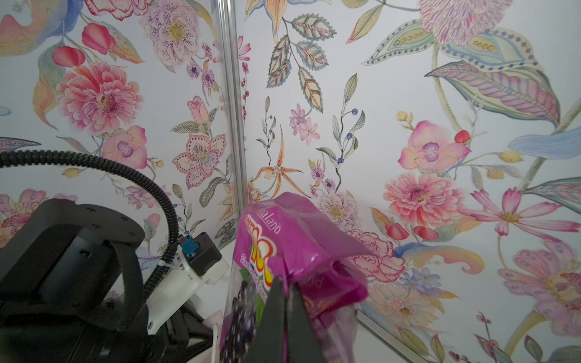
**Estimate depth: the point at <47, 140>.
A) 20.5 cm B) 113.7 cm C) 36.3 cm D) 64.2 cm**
C

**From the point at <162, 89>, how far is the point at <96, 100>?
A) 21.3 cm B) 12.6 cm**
B

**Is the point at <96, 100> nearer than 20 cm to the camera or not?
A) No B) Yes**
A

